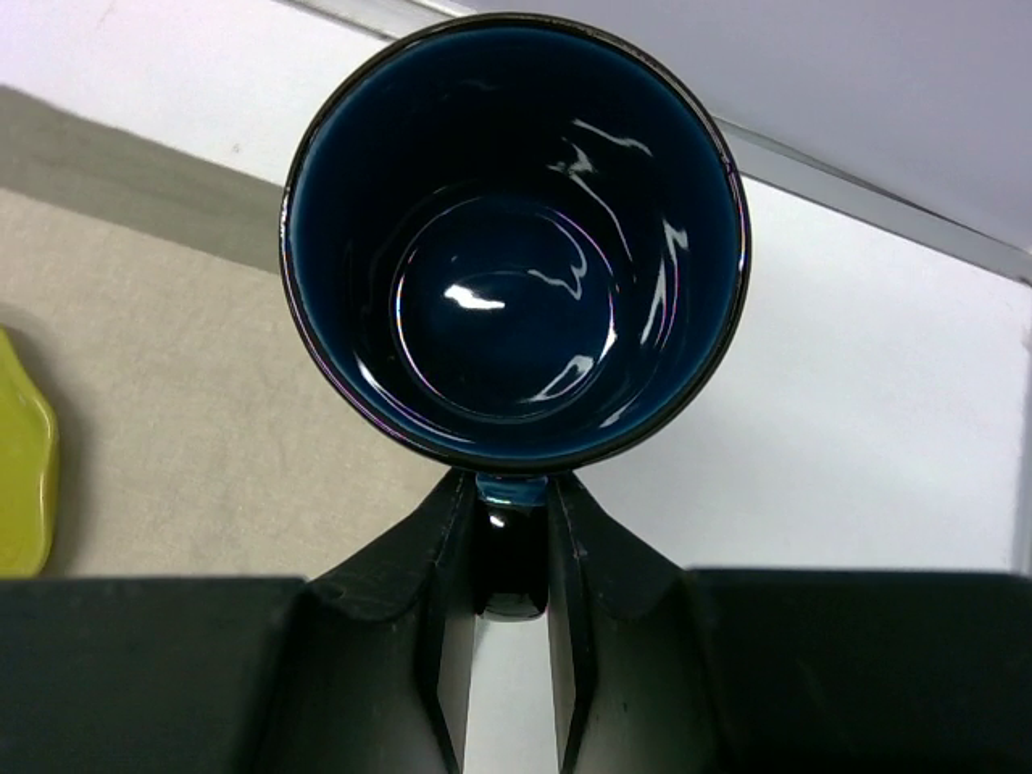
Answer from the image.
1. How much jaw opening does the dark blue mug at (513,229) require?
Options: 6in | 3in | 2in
3in
